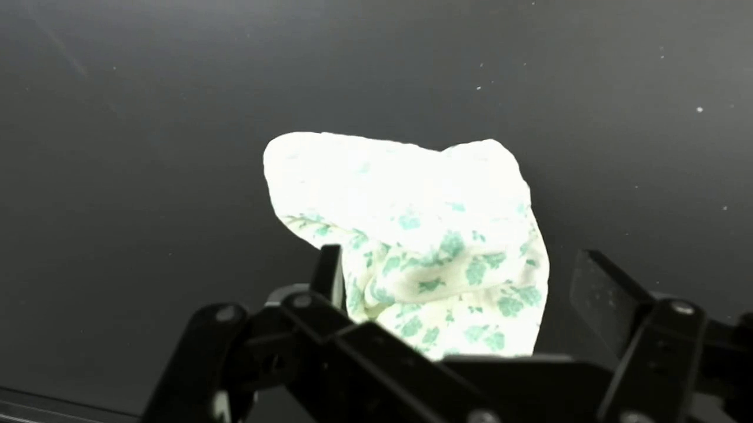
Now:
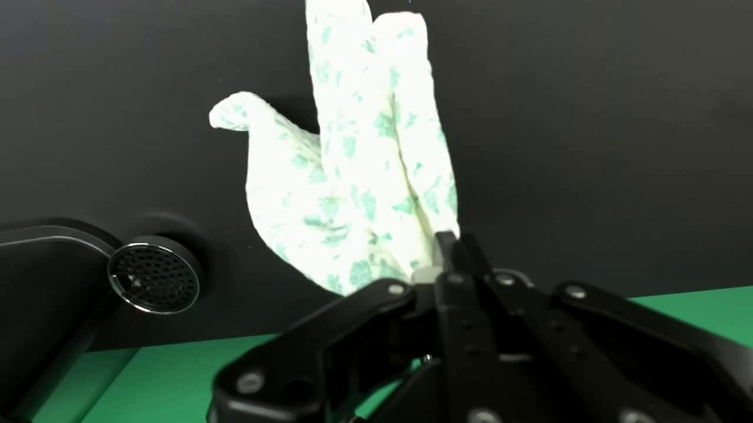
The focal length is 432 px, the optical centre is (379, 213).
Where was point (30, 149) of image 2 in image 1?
[175, 345]
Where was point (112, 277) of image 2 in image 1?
out of view
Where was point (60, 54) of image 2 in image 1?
[266, 272]
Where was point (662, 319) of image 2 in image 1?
on the gripper
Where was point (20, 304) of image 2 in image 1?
out of view
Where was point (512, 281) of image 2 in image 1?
on the gripper
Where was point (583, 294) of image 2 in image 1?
on the gripper
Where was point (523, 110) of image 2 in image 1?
out of view
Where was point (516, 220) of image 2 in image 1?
out of view
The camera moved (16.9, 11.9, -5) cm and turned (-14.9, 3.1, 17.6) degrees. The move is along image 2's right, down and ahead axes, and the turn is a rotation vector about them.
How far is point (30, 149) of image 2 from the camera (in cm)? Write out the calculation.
Same point in image 1: (175, 345)
Lens distortion: small
Corrected for the turn = (175, 345) rotated by (14.9, -3.1, -17.6) degrees = (191, 288)
Disparity in x = 191 - 30 = 161 px
Pixels from centre = 191 - 379 = -188 px
Depth = (focal length * move right - pixels from centre * move ahead) / disparity = (432 * 16.9 - (-188) * (-5)) / 161 = (7300.8 - 940) / 161 = 6360.8 / 161 = 39.5 cm
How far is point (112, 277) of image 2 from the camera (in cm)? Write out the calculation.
Same point in image 1: out of view, so can't triangulate
Depth by eye ≈ 43.6 cm
